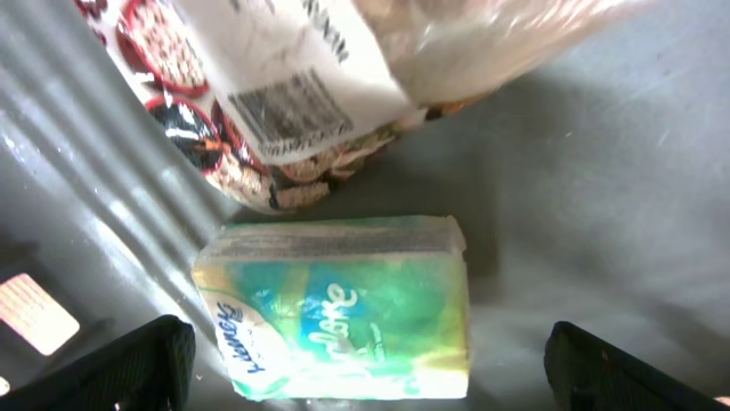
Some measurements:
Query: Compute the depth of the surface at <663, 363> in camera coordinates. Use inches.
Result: roughly 4.9 inches
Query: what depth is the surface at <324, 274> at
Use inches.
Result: roughly 3.5 inches
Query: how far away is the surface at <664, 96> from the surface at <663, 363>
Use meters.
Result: roughly 0.091 meters
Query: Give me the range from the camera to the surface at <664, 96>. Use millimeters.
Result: roughly 91 millimeters
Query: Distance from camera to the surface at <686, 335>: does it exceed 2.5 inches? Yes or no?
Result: yes
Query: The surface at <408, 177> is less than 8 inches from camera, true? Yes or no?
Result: yes
